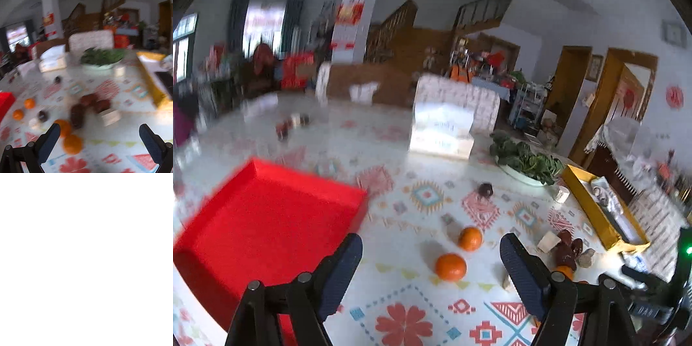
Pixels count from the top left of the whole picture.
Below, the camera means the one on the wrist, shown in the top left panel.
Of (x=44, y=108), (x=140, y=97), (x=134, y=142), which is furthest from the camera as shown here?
(x=44, y=108)

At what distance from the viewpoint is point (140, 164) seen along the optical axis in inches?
3.59

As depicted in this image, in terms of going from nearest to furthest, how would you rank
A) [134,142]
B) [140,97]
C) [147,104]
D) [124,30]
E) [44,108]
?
[134,142] → [147,104] → [140,97] → [44,108] → [124,30]

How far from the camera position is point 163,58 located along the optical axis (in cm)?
32.9

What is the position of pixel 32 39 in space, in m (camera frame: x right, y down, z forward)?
(-3.474, -2.953, 4.739)

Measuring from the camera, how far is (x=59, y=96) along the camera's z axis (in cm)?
26.7

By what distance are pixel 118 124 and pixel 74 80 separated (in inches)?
8.24

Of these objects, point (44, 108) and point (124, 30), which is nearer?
point (44, 108)

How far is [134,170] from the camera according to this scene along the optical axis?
86mm

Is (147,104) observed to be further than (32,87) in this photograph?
No

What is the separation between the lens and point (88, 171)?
104mm

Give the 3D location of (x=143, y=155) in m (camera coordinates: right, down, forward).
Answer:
(0.089, 0.109, 0.102)

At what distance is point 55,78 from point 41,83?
3.46 inches

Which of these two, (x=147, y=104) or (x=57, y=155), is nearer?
(x=57, y=155)

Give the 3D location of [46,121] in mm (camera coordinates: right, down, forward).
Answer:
(-96, 79, 202)

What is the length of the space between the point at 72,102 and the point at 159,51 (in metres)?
3.43

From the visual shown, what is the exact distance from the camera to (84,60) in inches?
14.61

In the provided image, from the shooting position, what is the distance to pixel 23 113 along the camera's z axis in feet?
0.78

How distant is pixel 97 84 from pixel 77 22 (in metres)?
4.07

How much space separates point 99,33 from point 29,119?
2.723 feet

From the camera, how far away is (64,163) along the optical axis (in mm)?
118

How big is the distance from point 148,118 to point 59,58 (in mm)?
403

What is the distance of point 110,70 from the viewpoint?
1.110 feet
